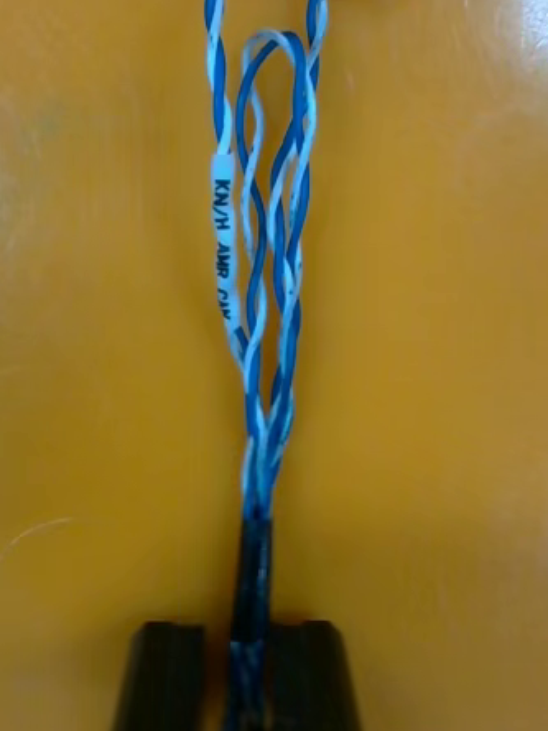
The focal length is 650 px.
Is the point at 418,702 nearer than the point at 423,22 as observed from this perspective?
No

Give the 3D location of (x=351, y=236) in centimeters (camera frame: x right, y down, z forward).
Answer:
(1.0, -1.7, 8.8)

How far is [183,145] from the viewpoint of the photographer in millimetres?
84

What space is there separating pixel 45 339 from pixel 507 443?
0.07 metres

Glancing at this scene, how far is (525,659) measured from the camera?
0.11 meters

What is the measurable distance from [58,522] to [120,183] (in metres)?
0.05

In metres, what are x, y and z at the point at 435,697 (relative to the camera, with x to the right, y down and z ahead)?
(0.026, 0.053, 0.108)

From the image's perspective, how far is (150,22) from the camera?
0.08 metres

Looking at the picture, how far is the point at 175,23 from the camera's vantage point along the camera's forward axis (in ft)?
0.26

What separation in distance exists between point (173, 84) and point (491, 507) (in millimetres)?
75

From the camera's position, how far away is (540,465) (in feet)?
0.32

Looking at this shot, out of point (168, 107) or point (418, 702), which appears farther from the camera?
point (418, 702)

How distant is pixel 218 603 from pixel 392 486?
3.2cm

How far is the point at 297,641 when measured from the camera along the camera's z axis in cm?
9.7

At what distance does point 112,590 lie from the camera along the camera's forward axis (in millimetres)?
100

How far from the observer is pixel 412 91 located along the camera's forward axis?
0.272 feet

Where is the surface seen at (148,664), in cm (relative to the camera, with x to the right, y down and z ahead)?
(-1.7, 4.1, 9.1)

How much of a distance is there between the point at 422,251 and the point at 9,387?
61mm

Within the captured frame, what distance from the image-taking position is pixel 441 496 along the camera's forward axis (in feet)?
0.32
